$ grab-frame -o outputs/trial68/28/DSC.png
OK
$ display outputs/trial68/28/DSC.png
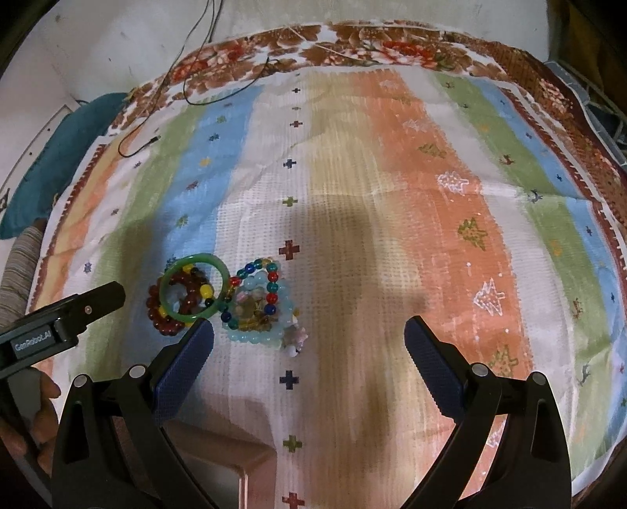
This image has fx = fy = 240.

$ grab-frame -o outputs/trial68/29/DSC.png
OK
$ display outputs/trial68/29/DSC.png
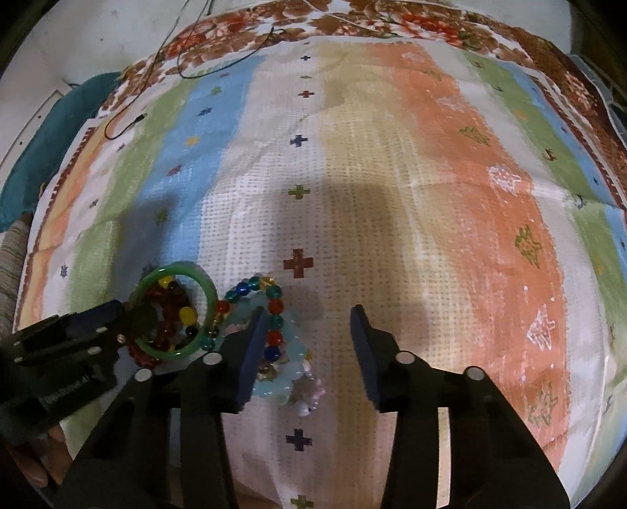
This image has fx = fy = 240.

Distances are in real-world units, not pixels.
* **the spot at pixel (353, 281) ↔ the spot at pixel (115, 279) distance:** 227 millimetres
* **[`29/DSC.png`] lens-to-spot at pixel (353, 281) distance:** 148 millimetres
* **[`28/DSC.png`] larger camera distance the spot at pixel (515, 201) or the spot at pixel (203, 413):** The spot at pixel (515, 201)
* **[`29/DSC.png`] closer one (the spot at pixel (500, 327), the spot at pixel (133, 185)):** The spot at pixel (500, 327)
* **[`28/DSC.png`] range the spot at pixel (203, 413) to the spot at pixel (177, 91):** 775 millimetres
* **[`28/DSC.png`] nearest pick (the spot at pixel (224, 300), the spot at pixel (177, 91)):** The spot at pixel (224, 300)
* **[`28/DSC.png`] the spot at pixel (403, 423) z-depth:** 141 millimetres
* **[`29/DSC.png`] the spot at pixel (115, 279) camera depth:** 182 millimetres
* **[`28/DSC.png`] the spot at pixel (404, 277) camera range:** 198 millimetres
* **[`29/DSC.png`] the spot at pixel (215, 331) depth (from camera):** 139 millimetres
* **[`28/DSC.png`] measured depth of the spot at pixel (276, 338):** 186 millimetres
